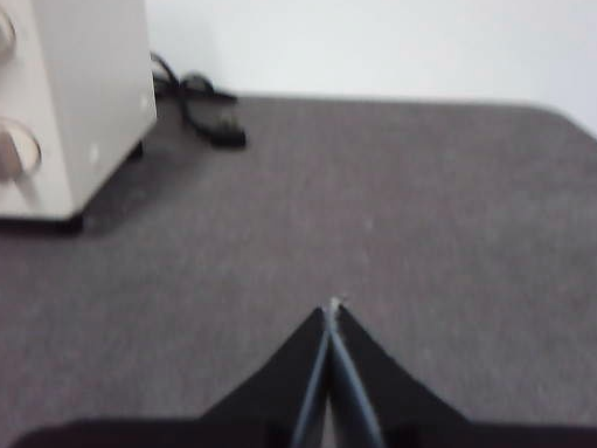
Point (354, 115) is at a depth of 68.6 cm.
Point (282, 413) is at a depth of 8.2 cm.
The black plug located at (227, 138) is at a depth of 56.6 cm.
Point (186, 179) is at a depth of 49.8 cm.
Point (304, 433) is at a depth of 8.9 cm.
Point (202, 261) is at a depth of 38.6 cm.
